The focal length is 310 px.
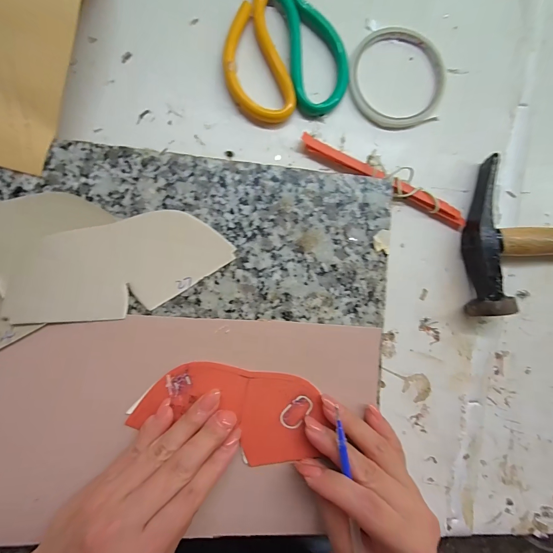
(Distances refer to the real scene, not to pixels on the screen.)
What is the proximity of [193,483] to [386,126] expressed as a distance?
315mm

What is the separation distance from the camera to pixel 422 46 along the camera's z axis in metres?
0.28

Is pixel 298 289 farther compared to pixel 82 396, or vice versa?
pixel 82 396

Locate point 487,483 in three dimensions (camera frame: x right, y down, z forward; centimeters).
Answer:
(19.2, 18.9, 28.2)

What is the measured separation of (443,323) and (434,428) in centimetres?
9.3

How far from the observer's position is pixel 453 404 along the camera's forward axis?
0.909 feet

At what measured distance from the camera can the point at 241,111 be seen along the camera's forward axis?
25.8 cm

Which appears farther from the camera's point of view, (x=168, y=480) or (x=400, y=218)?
(x=400, y=218)

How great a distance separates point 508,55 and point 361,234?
235 mm

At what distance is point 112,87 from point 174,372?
22.8 centimetres

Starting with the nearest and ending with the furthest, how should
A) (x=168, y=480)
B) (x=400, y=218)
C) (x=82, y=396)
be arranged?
(x=168, y=480) < (x=400, y=218) < (x=82, y=396)

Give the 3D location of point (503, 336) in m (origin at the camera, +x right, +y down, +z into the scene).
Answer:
(0.212, 0.056, 0.288)

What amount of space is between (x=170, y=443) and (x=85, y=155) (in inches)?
8.18

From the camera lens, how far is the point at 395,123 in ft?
0.91

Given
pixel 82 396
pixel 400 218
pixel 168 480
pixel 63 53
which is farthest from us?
pixel 82 396

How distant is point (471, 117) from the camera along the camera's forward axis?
0.28 metres

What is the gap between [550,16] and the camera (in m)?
0.30

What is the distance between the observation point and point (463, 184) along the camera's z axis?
286 millimetres

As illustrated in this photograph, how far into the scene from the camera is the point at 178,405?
0.721 ft

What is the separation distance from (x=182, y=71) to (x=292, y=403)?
11.03 inches

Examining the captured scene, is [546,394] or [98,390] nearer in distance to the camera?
[546,394]

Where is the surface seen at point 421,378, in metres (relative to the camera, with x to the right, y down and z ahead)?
(0.129, 0.090, 0.274)

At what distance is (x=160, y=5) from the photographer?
25.4 cm
